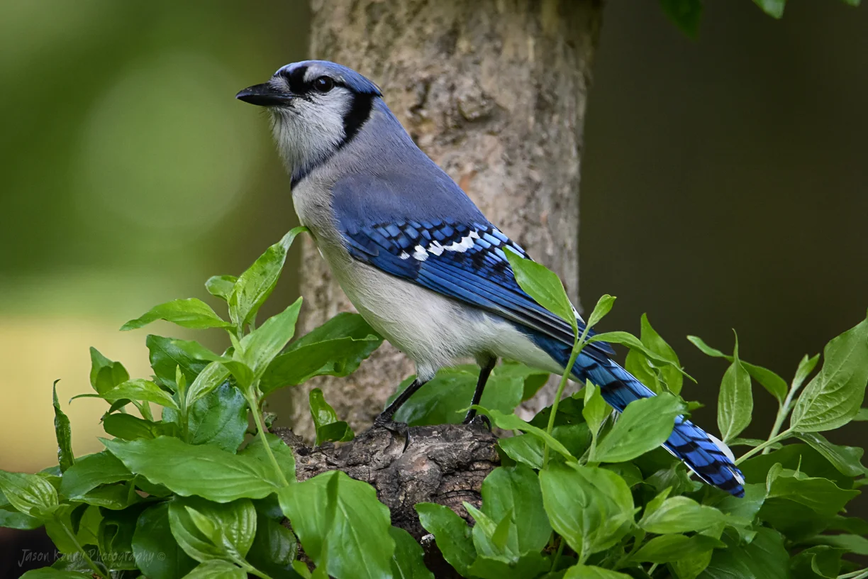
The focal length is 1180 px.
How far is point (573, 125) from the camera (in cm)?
65.5
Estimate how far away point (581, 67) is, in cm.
65.2
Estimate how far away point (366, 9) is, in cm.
63.1
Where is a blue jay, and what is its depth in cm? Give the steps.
Location: (428, 248)
Edge pixels: (247, 89), (740, 494)
Apparent size = sqrt((740 - 247)^2 + (494 - 89)^2) = 638 px
Actual size ≈ 28.6 cm
Distance from the camera = focal length * actual size / apparent size = 1180 * 28.6 / 638 = 52.9 cm
